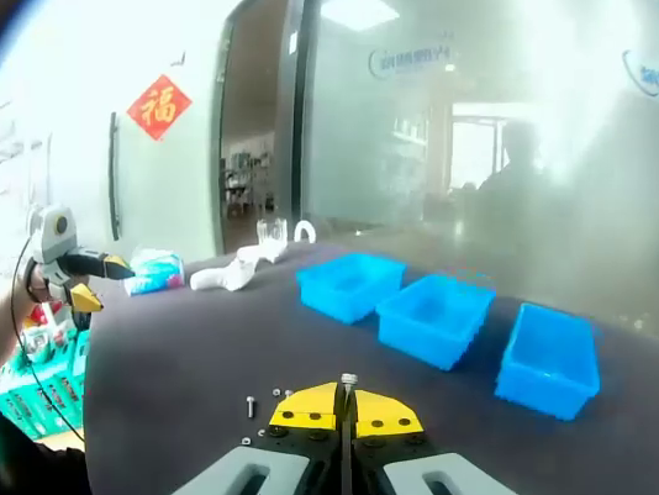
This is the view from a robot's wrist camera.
Q1. What's the camera depth reading for the red diamond sign located at (x=159, y=106) in millimetres?
A1. About 1195 mm.

Q2. What's the camera depth reading for point (x=280, y=182) in millimetres?
A2. About 897 mm.

Q3. What's the camera depth reading for point (x=281, y=185) in millimetres?
A3. About 898 mm.

Q4. What's the camera depth reading for point (x=185, y=125) in millimetres?
A4. About 1340 mm.

Q5. What's the camera depth reading for point (x=557, y=233) in millimetres?
A5. About 362 mm.

Q6. What's the camera depth reading for point (x=293, y=45) in millimetres?
A6. About 731 mm.

Q7. Guess how far point (x=248, y=316) is from the lens. (in millimetres)
A7. About 387 mm.

Q8. Tell me the distance between the camera and point (x=272, y=284). (in millimetres)
A8. About 509 mm.

